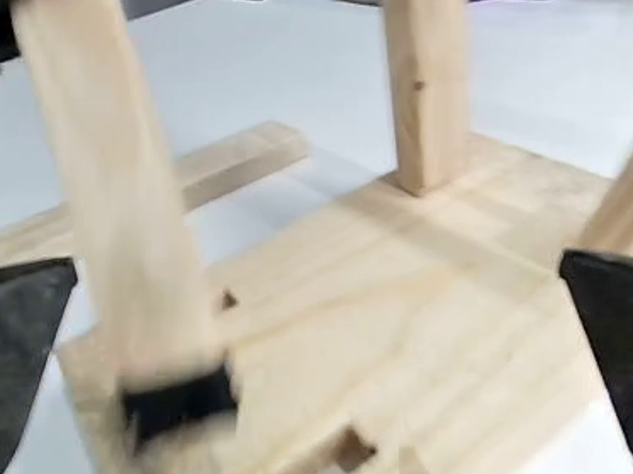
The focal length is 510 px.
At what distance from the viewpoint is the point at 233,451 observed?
15.4 cm

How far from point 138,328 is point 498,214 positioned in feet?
0.55

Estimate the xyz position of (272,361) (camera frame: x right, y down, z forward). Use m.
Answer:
(-0.016, 0.044, 0.180)

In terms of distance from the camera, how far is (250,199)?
0.32 metres

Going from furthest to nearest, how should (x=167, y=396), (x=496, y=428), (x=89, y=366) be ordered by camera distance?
(x=89, y=366) > (x=496, y=428) > (x=167, y=396)

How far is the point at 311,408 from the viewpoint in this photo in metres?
0.16

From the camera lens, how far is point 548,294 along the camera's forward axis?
18.6 centimetres

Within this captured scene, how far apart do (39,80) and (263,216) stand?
0.599 ft

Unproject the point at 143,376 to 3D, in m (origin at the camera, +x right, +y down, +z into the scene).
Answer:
(-0.039, 0.031, 0.113)

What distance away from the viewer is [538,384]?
0.515ft

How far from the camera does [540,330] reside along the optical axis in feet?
0.57

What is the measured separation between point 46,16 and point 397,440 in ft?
0.48

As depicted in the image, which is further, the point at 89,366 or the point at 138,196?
the point at 89,366

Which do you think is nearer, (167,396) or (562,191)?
(167,396)

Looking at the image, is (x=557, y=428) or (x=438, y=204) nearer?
(x=557, y=428)

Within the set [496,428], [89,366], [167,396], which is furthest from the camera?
[89,366]

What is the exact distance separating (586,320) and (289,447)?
9.6 centimetres

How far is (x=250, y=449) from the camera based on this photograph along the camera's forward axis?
15.4cm

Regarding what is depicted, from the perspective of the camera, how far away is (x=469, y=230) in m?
0.22

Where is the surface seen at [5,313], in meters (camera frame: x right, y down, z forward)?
(-0.044, 0.011, 0.071)

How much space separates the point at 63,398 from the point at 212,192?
0.15 metres

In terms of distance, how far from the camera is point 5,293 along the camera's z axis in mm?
71

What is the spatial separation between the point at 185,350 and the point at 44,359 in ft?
0.12
